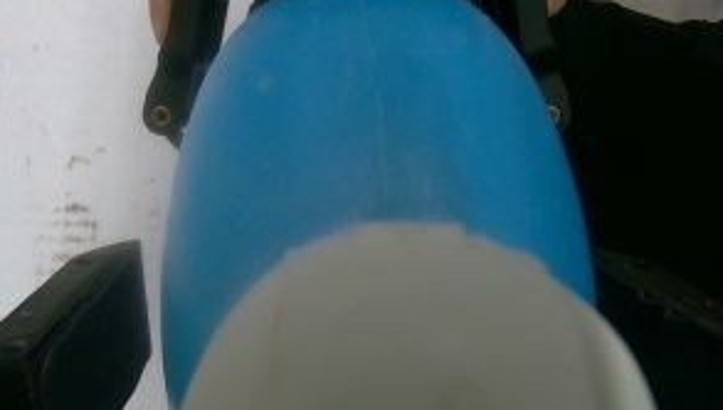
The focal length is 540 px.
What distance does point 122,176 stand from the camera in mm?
358

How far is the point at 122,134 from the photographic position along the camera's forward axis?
1.181 feet

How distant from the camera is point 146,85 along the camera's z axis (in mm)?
364

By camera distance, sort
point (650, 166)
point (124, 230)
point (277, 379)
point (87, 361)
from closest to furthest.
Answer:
point (277, 379) < point (87, 361) < point (124, 230) < point (650, 166)

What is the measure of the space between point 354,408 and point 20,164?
14.99 inches

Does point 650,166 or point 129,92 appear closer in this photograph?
point 129,92

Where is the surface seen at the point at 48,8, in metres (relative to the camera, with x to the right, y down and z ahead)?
(-0.219, -0.138, 0.358)

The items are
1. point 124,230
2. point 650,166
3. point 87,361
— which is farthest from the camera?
point 650,166

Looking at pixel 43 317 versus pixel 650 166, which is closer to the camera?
pixel 43 317

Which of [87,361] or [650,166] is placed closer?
[87,361]

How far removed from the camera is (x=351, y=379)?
0.182ft

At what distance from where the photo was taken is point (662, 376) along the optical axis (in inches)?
3.09

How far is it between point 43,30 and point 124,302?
349mm

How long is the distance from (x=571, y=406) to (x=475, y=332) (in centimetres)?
1.2

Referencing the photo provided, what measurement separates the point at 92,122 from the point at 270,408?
36.0cm

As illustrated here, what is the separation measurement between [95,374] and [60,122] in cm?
33.4

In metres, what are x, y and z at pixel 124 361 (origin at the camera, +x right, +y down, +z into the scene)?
(-0.043, 0.029, 0.092)

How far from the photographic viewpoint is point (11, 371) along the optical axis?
61 mm

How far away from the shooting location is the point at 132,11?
366 millimetres

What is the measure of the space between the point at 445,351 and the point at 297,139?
0.033 metres

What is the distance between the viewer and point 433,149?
71 millimetres

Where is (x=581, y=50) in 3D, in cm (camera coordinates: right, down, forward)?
(19.4, -13.7, 51.1)

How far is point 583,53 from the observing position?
0.511 m
